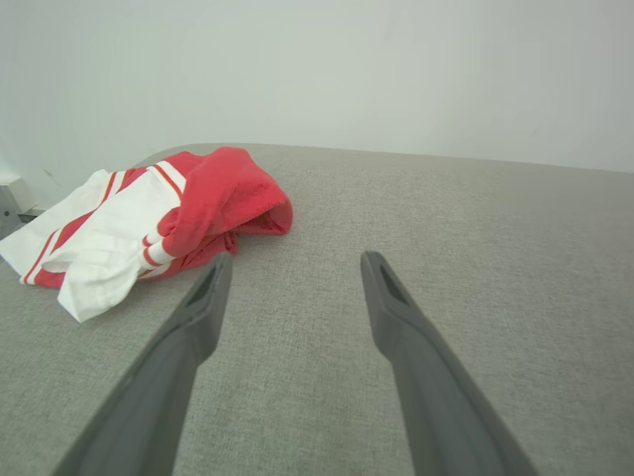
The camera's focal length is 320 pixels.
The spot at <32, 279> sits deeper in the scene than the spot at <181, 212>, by 0.04 m.
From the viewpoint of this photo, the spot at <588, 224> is 0.29 m away.
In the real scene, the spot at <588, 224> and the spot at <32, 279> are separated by 0.46 m, point to point.
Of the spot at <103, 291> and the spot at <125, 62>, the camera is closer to the spot at <103, 291>.
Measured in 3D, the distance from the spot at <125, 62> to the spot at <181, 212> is 0.58 m.
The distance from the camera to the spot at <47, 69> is 0.59 m.
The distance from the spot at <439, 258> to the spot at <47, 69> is 0.80 m.
